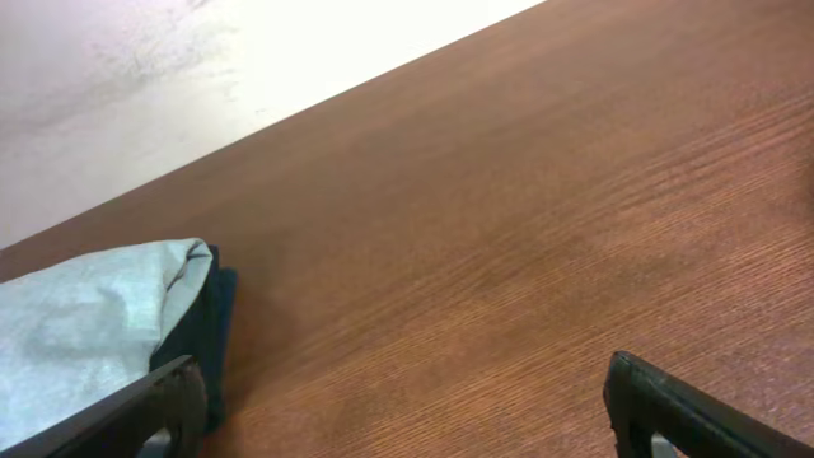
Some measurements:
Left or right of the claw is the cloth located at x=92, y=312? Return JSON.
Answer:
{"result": "left"}
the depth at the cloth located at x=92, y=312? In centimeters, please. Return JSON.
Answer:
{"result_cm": 24.0}
